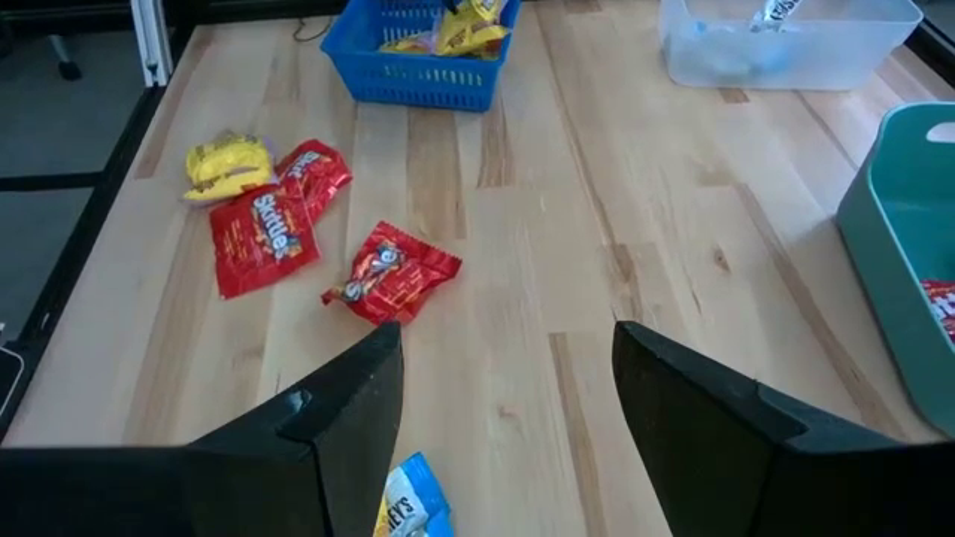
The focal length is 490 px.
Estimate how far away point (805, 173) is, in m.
0.377
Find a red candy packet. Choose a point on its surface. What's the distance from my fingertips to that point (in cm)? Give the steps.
Where the fingertips would meet: pixel (523, 348), depth ≈ 10.9 cm
Red candy packet: pixel (403, 267), depth ≈ 31.7 cm
Ahead = object depth - fingertip depth = 31.7 - 10.9 = 20.8 cm
Right of the fingertips ≈ -5.8 cm
Down from the fingertips ≈ -1.7 cm
Distance = √(ahead² + right² + down²) = √(20.8² + (-5.8)² + (-1.7)²) = 21.7 cm
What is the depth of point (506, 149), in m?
0.402
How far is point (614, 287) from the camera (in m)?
0.322
